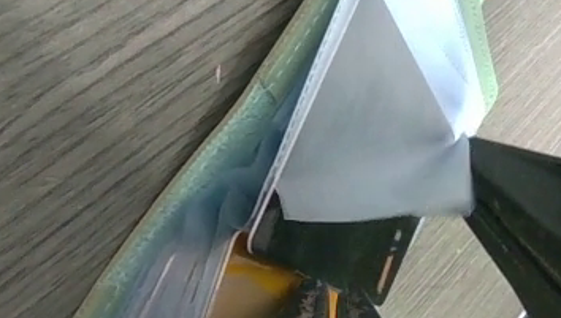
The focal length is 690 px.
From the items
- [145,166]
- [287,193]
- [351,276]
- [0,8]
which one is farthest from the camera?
[351,276]

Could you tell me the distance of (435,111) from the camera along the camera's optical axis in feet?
0.576

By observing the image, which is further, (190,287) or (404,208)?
(404,208)

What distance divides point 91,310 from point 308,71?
59mm

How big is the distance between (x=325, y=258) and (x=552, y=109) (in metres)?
0.162

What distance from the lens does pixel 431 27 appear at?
0.528 feet

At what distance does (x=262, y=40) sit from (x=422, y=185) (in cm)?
6.9

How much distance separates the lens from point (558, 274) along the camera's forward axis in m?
0.153

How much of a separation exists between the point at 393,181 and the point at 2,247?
0.095m

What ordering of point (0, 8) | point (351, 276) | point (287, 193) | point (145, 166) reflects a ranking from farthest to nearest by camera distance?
point (351, 276)
point (287, 193)
point (145, 166)
point (0, 8)

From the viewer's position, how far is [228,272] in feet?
0.435

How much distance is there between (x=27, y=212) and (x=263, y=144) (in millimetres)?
45

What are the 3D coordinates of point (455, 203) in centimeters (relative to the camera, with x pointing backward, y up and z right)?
(-17.8, -1.2, 4.7)

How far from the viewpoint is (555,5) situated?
22.9cm

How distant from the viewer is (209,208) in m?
0.127

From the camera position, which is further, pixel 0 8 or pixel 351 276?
pixel 351 276

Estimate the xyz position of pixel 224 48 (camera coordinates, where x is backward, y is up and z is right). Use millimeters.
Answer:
(-121, 19, -9)

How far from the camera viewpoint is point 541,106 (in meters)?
0.262

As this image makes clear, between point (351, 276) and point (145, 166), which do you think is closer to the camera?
point (145, 166)

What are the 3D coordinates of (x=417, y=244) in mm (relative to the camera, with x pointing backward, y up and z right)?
(-223, -28, 46)

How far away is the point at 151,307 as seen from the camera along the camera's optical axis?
0.124 metres

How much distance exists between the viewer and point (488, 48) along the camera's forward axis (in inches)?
7.49
